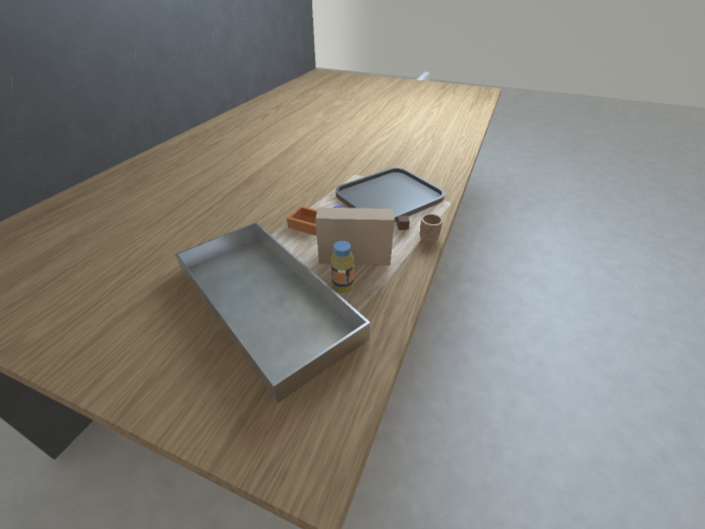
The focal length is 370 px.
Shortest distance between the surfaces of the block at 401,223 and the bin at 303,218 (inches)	6.3 in
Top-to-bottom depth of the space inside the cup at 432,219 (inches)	1.7 in
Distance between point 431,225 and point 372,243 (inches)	6.0 in
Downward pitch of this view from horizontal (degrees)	40°
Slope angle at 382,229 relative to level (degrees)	90°
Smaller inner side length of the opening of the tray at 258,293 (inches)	6.6 in
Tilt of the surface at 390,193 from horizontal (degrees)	0°
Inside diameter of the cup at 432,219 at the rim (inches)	1.5 in
